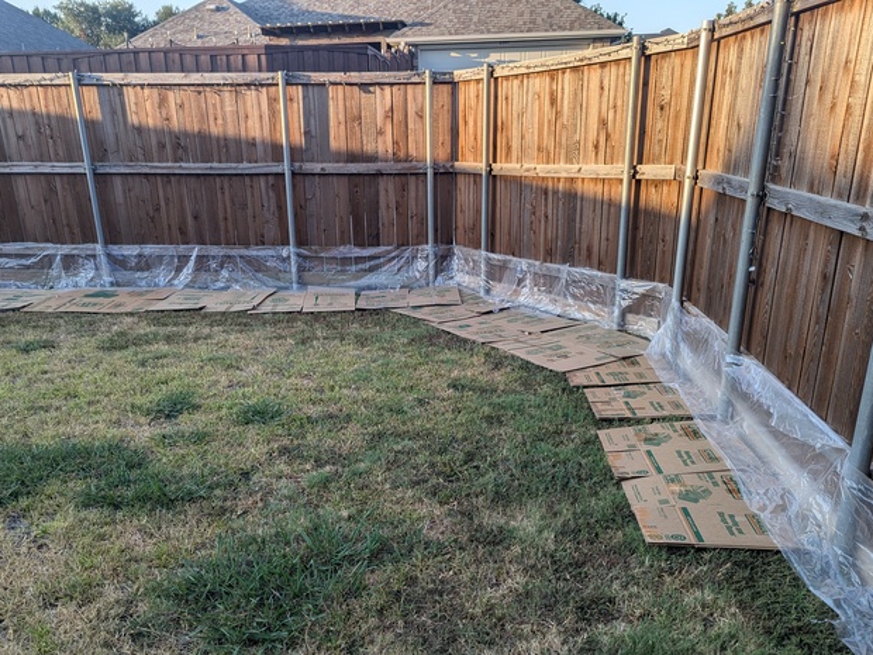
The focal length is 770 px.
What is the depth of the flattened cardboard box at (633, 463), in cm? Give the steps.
Opposite edges: (609, 466), (650, 461)
Actual size ≈ 21.0 cm
Size in the image = √((650 - 609)² + (466 - 461)²) = 41 px
Distance = focal length · actual size / size in the image = 770 · 21.0 / 41 = 394.4 cm
